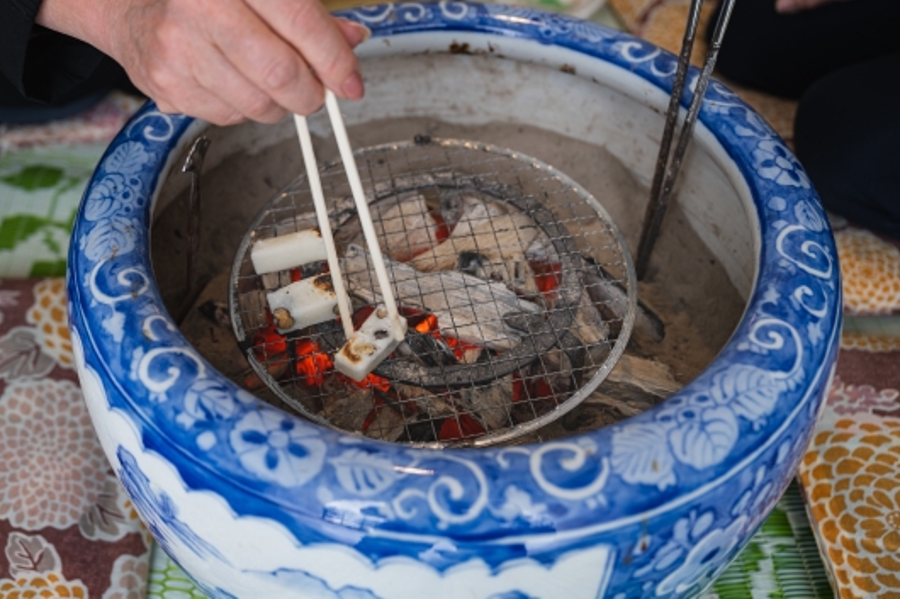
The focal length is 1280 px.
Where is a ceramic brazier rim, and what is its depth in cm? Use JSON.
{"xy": [537, 470], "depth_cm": 59.5}
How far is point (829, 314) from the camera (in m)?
0.66
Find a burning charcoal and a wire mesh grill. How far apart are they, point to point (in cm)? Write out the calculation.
Burning charcoal: pixel (445, 299), depth: about 78.7 cm
Wire mesh grill: pixel (457, 297), depth: about 78.8 cm
Difference across the image: about 0.7 cm
Depth difference = 78.8 - 78.7 = 0.1 cm
Distance = sqrt(difference across the image^2 + depth difference^2) = sqrt(0.7^2 + 0.1^2) = 0.7 cm
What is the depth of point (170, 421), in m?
0.62
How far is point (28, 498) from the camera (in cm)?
87.8
